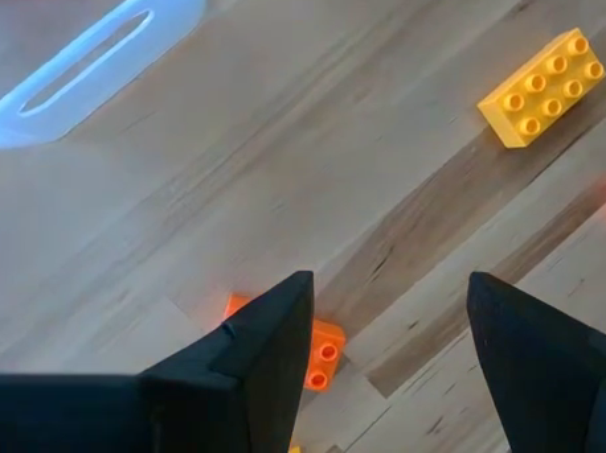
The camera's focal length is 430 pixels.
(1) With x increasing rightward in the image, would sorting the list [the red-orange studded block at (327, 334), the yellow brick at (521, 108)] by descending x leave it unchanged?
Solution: No.
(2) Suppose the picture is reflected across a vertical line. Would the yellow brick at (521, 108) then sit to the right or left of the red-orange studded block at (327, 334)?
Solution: Left.
